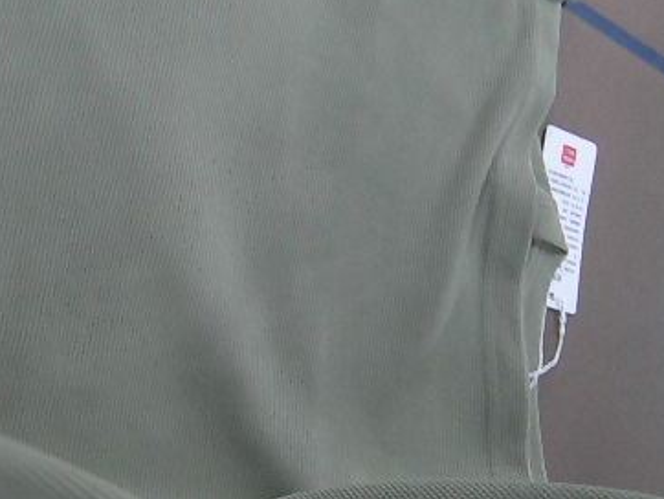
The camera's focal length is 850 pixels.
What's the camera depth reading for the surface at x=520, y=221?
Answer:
48 cm
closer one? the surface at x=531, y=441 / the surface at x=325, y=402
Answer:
The surface at x=325, y=402
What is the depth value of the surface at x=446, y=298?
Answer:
45 cm
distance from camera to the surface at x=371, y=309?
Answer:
43 cm
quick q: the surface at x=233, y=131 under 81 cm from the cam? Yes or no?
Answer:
Yes
